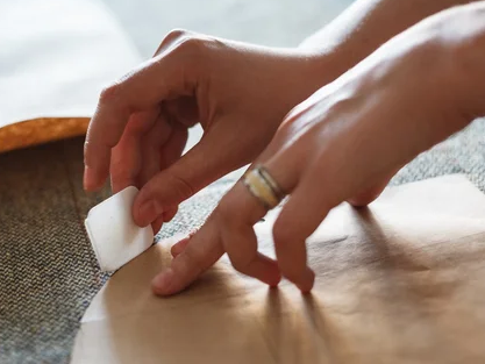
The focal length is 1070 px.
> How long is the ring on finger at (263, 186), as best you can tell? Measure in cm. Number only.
2.1
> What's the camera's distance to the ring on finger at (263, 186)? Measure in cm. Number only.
50.6
